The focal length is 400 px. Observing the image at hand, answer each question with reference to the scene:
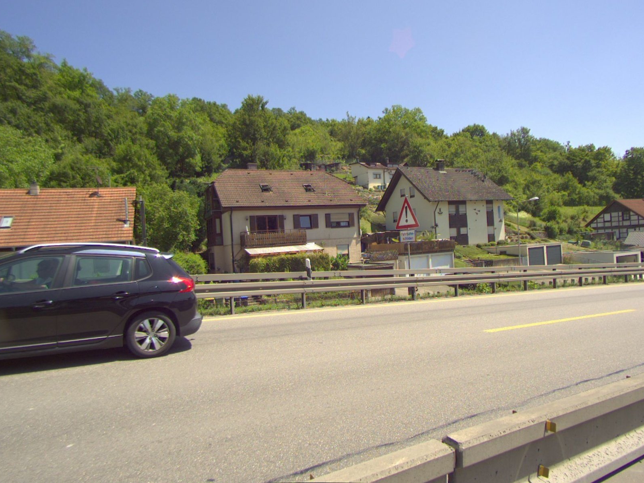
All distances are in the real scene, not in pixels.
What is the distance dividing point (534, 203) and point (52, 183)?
265 ft

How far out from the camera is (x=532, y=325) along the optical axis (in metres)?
7.76

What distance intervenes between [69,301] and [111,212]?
1135 inches

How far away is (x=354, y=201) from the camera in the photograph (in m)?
35.9

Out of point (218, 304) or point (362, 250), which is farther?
point (362, 250)

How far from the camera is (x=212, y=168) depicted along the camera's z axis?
250 feet

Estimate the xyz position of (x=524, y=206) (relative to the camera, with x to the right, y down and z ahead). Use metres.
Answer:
(40.23, -6.62, 79.07)

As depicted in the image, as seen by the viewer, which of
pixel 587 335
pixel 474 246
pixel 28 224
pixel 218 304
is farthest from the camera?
pixel 474 246

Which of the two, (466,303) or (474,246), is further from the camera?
(474,246)

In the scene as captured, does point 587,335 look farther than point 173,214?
No

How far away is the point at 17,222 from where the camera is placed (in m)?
28.1

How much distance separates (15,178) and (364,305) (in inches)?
1495

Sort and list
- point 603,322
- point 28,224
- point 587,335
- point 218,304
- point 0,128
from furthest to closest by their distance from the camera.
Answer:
1. point 0,128
2. point 28,224
3. point 603,322
4. point 587,335
5. point 218,304

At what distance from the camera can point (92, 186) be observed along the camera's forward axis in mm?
32165

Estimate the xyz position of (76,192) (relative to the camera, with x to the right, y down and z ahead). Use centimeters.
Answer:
(-1944, -369, 3126)

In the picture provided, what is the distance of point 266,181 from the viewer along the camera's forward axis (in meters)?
35.5

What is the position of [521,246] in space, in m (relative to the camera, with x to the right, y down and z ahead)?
(21.72, 0.55, 43.37)

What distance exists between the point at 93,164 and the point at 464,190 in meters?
42.6

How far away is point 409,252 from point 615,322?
29702 mm

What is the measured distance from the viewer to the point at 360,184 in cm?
7847

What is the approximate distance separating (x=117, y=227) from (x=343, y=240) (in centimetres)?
1836

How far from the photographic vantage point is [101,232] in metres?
28.9

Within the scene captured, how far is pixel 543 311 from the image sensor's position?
9534 millimetres
